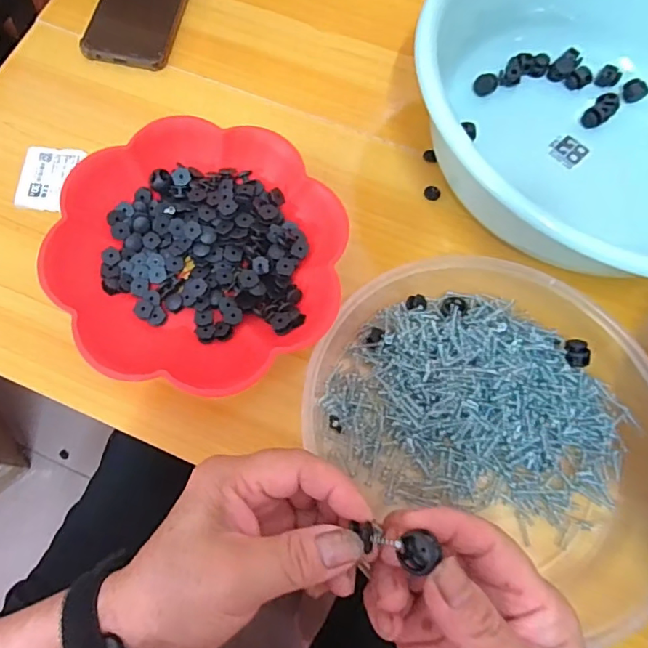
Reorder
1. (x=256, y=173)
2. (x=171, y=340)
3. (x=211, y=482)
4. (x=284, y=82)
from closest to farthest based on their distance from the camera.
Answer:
(x=211, y=482)
(x=171, y=340)
(x=256, y=173)
(x=284, y=82)

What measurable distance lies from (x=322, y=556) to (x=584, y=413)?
0.745ft

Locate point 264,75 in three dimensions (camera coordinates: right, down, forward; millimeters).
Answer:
(-56, -227, 457)

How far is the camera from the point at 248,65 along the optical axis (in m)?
0.46

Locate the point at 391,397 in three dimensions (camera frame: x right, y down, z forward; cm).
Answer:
(4.1, 4.7, 36.3)

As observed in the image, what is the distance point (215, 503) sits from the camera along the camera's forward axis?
228 millimetres

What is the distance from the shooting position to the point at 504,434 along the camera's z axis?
35.8 cm

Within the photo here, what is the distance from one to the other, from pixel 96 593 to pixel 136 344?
0.499ft

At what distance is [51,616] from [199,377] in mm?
145

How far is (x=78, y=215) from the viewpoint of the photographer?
338 millimetres

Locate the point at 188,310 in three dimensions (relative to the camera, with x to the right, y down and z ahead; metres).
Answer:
(-0.100, -0.010, 0.363)

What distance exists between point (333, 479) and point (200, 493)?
59 mm

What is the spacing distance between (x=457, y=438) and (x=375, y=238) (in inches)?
6.36

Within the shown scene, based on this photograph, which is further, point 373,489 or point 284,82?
point 284,82

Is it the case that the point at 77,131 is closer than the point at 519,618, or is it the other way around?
the point at 519,618

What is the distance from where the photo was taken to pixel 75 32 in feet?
1.39

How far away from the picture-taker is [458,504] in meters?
0.36

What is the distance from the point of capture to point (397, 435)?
0.36m

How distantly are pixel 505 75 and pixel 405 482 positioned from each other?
0.36m

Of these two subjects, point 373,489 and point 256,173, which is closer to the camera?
point 373,489

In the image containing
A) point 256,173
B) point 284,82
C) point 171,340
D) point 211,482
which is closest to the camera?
point 211,482

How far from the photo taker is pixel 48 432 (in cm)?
75.5

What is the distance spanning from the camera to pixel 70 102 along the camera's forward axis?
1.347ft
